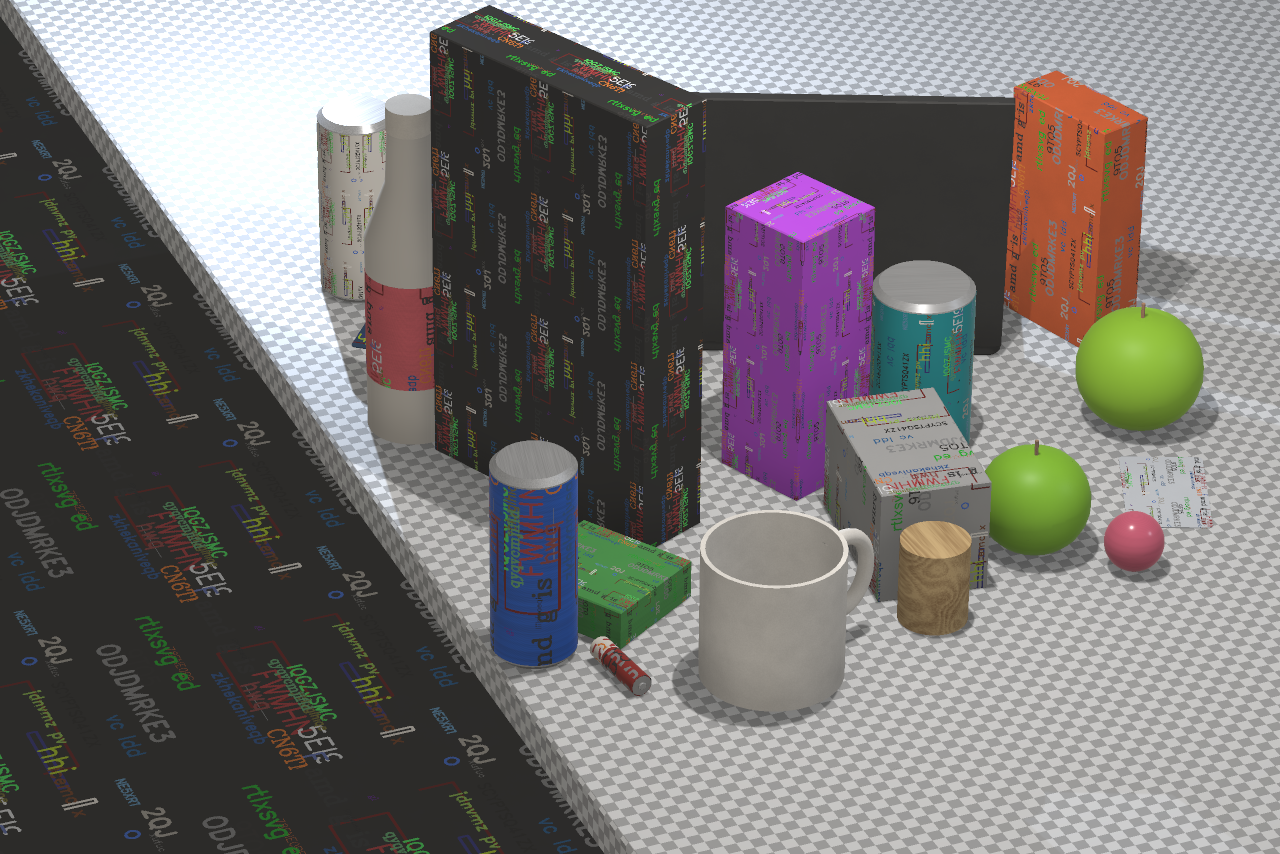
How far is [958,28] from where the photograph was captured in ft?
13.157

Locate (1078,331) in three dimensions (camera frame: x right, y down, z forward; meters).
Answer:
(0.292, -0.064, 3.594)

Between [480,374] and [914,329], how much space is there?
276 mm

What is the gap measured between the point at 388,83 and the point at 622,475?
0.658 metres

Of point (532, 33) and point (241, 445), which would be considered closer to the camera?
point (532, 33)

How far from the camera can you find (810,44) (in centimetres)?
398.6

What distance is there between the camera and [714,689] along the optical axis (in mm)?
3234

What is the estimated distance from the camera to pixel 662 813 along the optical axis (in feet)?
10.269

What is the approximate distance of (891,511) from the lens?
10.811 ft

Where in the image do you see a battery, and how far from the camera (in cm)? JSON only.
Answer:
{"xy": [620, 666], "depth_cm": 324.0}

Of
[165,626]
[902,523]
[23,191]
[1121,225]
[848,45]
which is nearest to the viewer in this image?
[902,523]

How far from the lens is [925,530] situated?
3295 millimetres

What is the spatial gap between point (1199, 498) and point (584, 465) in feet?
1.296

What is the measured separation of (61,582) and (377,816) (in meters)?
0.457

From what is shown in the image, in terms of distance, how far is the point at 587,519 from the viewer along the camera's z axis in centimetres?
339.7

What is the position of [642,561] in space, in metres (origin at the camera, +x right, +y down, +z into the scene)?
(0.002, 0.083, 3.315)

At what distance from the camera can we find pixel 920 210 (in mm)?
3513

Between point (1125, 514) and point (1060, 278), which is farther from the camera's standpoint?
point (1060, 278)
